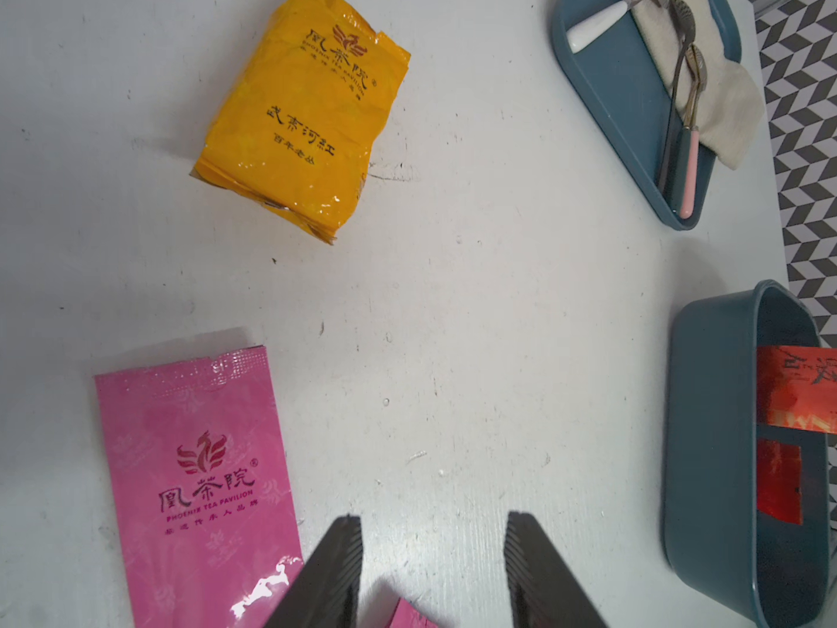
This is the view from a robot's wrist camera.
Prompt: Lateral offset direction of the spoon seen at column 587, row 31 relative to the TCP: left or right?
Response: right

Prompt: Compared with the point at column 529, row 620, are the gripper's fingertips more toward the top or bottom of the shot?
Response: Top

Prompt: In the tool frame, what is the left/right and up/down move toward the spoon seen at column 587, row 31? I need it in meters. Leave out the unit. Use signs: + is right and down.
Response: [0.145, -0.115]

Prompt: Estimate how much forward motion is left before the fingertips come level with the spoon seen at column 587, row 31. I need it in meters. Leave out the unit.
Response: 0.287

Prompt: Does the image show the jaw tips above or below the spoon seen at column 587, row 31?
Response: Below

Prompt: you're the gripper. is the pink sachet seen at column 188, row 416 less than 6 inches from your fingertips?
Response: Yes

